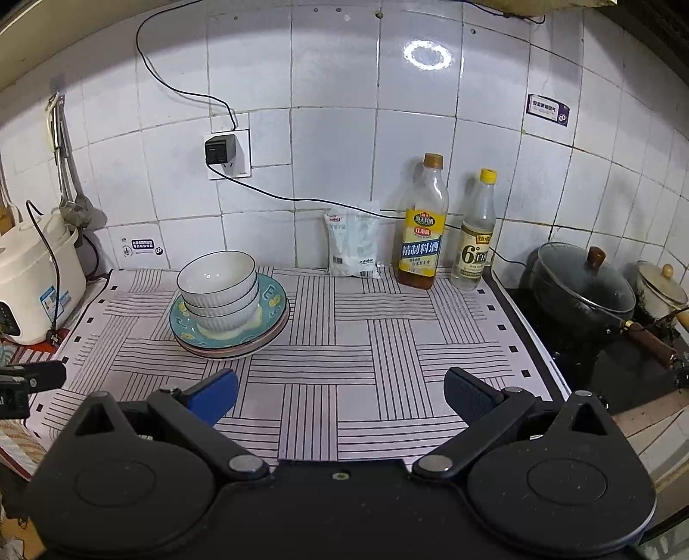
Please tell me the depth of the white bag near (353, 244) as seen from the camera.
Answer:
0.589 m
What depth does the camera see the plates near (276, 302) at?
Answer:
0.513 m
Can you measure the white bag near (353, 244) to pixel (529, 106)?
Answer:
0.469 m
